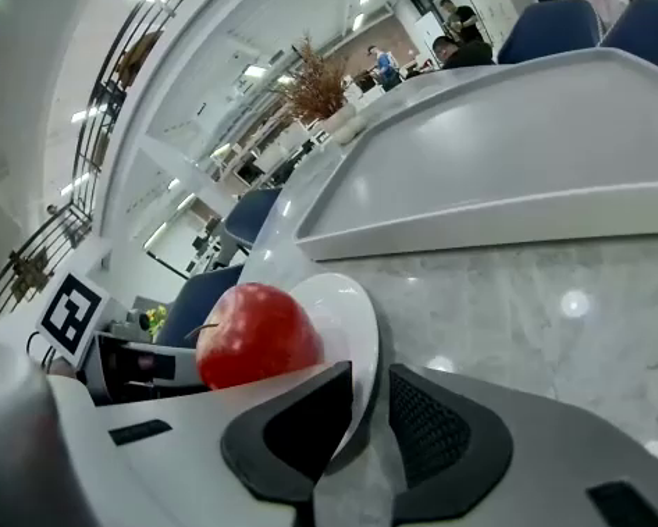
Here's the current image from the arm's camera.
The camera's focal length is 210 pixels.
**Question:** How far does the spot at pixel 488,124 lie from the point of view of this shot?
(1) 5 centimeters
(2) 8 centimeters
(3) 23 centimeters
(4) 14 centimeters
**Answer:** 4

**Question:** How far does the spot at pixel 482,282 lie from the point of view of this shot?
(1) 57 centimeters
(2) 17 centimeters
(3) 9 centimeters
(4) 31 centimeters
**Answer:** 3

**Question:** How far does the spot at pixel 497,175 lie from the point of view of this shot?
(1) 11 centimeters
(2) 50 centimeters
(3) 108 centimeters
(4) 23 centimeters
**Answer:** 1

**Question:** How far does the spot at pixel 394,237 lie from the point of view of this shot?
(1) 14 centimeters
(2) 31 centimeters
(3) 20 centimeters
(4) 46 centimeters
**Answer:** 1

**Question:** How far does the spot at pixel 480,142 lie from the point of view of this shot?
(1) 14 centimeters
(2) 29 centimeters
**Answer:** 1

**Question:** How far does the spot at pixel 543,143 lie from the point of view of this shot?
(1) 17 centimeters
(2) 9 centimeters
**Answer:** 2

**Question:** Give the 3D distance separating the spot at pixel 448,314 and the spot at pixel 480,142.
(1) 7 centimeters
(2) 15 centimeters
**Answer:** 2

